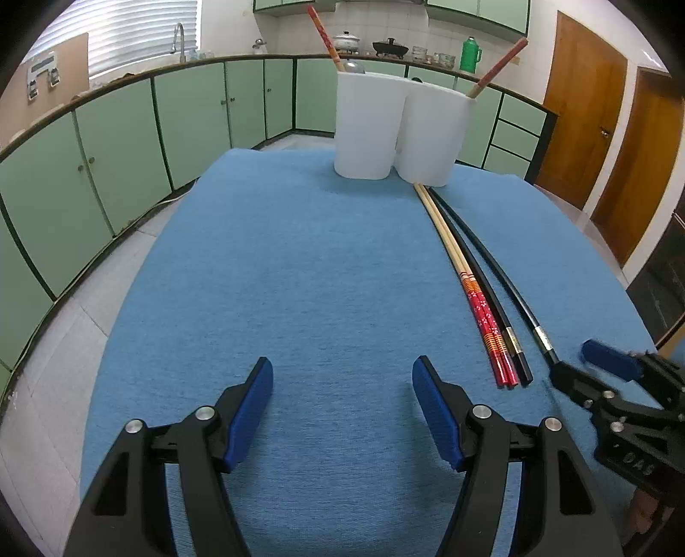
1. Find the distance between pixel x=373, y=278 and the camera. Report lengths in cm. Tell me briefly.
That's 17.6 centimeters.
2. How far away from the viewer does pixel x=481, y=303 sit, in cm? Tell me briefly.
It's about 16.4 centimeters away.
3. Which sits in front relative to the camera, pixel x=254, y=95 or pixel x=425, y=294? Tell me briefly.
Pixel x=425, y=294 is nearer.
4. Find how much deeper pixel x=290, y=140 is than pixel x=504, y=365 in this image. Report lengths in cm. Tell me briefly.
Pixel x=290, y=140 sits 175.9 centimeters further back.
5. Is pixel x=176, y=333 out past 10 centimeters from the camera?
Yes.
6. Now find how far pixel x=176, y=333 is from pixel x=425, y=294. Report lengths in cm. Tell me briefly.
Somewhere around 16.2 centimeters.
